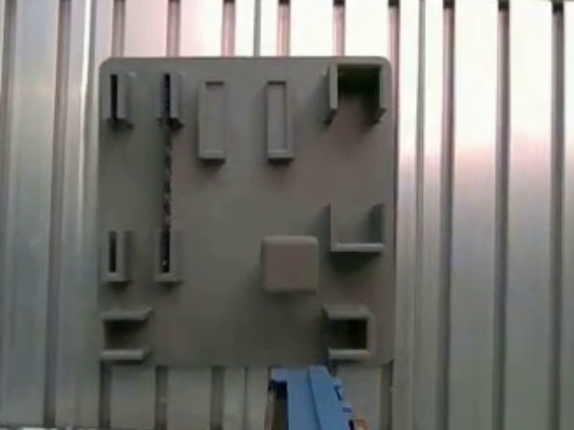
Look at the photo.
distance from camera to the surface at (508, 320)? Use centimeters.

49.0

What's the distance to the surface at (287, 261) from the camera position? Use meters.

0.346

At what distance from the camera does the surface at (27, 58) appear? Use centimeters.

49.8

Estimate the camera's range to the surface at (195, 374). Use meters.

0.481

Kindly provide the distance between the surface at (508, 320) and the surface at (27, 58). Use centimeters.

39.2

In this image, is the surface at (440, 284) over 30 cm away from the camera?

Yes

